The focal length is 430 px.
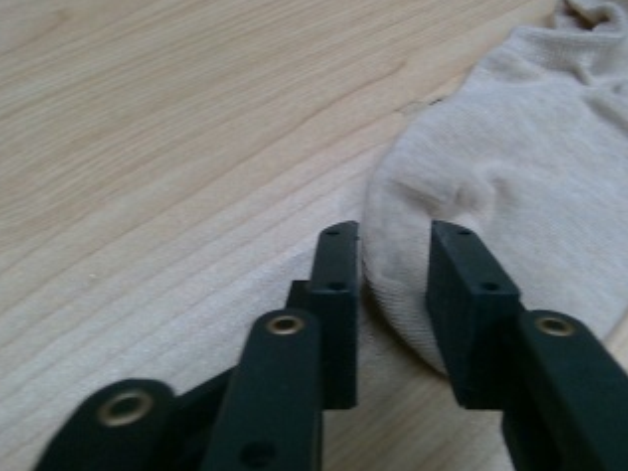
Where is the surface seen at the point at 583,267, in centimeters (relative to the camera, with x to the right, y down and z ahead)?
(7.2, 0.9, 10.9)

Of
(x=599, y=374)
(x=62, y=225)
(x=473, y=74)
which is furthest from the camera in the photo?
(x=473, y=74)

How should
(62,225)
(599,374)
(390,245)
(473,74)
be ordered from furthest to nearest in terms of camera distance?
(473,74) → (62,225) → (390,245) → (599,374)

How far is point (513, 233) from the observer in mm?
103

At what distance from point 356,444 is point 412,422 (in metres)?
0.014

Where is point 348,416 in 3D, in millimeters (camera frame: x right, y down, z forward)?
(8, 42, 100)

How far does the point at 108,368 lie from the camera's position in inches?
4.29

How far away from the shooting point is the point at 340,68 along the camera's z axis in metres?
0.155

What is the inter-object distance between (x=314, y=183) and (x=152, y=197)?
0.159ft

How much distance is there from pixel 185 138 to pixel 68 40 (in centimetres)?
6.9

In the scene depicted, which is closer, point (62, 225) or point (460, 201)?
point (460, 201)

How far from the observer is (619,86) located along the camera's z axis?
0.145m

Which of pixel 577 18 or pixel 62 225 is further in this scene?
pixel 577 18

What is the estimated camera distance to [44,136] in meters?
0.146

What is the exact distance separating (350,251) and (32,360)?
85mm

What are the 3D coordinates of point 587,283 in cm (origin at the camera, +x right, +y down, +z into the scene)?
(7.1, 1.2, 10.6)

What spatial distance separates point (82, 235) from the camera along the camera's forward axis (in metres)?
0.127

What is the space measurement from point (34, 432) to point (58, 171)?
75 mm

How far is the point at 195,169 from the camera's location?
13.7cm

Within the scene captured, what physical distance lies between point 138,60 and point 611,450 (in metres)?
0.175

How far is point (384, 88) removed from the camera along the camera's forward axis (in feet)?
0.492

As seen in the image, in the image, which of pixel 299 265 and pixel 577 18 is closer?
pixel 299 265

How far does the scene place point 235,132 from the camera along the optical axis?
14.3cm
